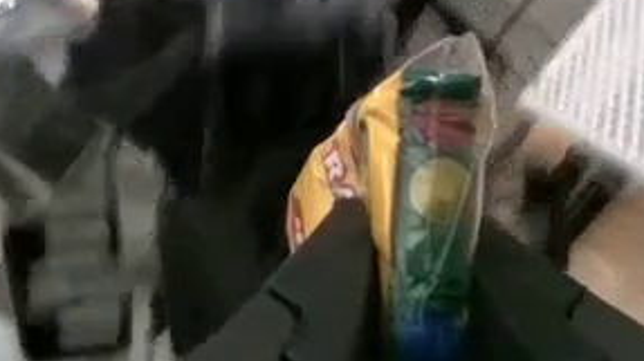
depth reading for point column 620, row 317 - 7.0 centimetres.
greater camera distance (point column 344, row 355, point column 158, row 72) - Point column 158, row 72.
viewer distance to point column 400, row 187 - 8.3 centimetres.
viewer distance to point column 306, row 247 - 8.7 centimetres.
point column 393, row 238 camera distance - 8.4 centimetres.
Euclidean point column 393, row 238–point column 420, row 241 - 0.3 centimetres.
viewer distance to point column 420, row 241 - 8.2 centimetres.
